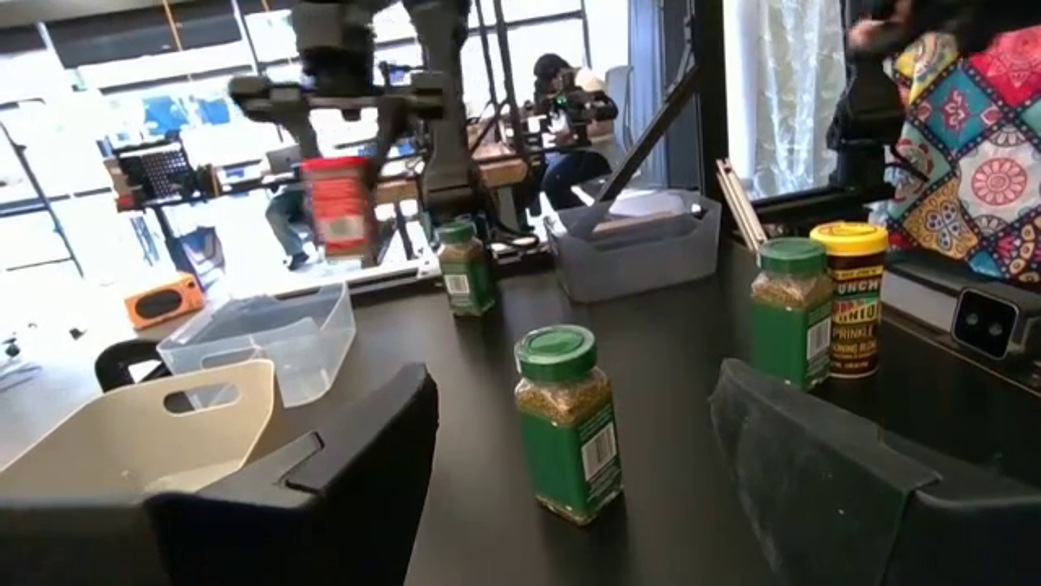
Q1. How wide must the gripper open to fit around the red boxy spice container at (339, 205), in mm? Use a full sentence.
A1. The estimated width of the red boxy spice container at (339, 205) is 49mm.

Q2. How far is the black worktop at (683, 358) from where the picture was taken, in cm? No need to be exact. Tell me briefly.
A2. The black worktop at (683, 358) is at a depth of 50cm.

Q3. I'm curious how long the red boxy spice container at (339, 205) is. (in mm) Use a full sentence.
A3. The overall length of the red boxy spice container at (339, 205) works out to 80mm.

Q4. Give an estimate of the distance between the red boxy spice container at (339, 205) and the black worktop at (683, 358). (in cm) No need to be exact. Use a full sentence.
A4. As the crow flies, the red boxy spice container at (339, 205) to the black worktop at (683, 358) is 34cm.

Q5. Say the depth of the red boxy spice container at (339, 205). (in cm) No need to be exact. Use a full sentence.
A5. The z-distance from the camera to the red boxy spice container at (339, 205) is 42cm.

